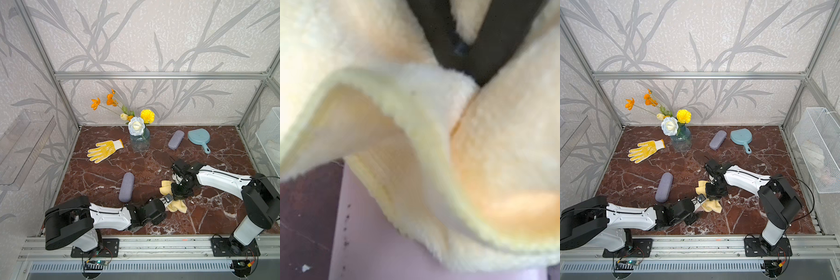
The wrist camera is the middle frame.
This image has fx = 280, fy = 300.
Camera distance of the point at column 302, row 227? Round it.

about 13 cm

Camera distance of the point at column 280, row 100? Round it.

about 8 cm

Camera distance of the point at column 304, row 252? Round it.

about 13 cm

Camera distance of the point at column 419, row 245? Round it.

about 8 cm

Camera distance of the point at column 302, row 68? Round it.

about 8 cm

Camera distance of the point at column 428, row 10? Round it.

about 7 cm

